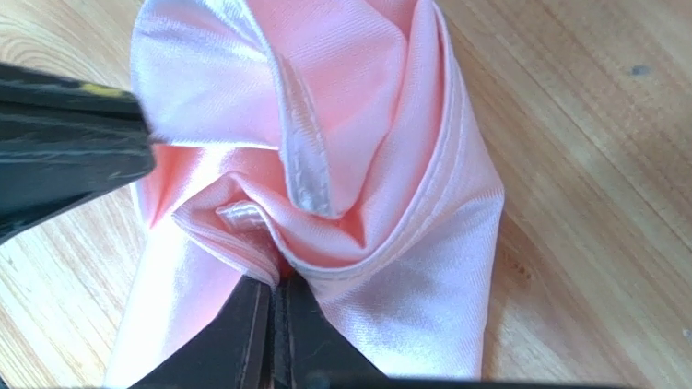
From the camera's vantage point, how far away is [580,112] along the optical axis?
0.422 feet

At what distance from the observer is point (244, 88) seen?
114 mm

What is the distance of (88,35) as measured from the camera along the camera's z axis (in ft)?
0.602

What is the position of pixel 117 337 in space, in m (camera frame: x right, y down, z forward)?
(-0.093, 0.058, 0.229)

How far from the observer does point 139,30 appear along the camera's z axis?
0.373ft

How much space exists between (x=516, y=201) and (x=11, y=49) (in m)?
0.180

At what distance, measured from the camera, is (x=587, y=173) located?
5.20 inches

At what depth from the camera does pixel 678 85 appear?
12.0 cm

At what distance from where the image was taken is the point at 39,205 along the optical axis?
9.8cm

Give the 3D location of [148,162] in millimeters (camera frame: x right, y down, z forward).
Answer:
(-36, -6, 105)

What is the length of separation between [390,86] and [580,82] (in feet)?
0.133

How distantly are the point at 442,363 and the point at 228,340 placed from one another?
58 millimetres

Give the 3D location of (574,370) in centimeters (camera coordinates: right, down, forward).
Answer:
(5.4, 4.2, 14.8)

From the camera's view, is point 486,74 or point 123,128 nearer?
point 123,128

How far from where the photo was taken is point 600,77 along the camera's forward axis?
125 millimetres

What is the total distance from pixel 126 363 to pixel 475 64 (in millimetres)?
179

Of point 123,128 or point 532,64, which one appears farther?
point 532,64

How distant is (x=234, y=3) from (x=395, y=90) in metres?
0.035

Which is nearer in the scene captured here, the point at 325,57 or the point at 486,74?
the point at 325,57

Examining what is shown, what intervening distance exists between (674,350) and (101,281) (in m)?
0.188

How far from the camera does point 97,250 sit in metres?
0.217
